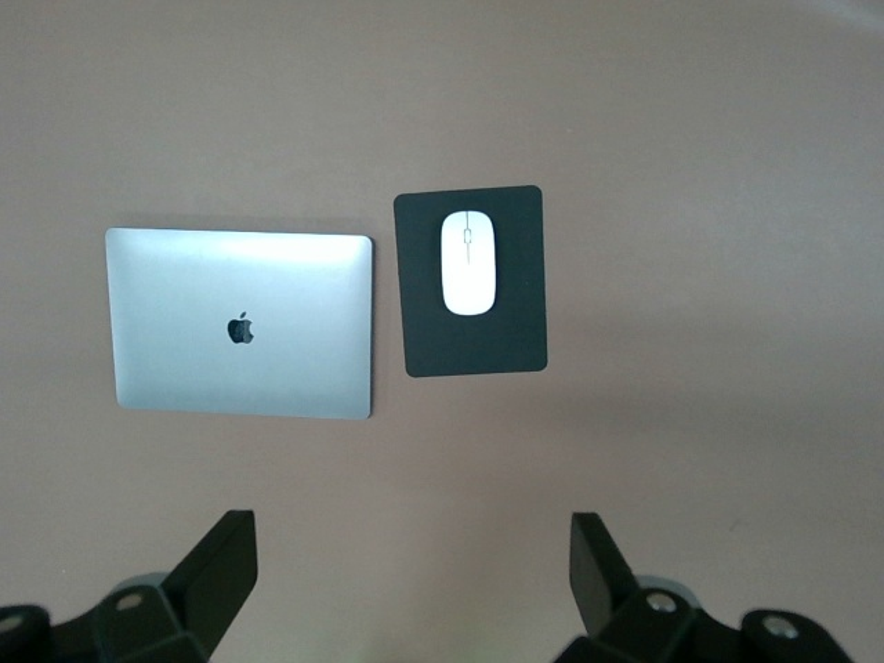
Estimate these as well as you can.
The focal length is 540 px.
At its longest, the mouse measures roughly 0.11 m.
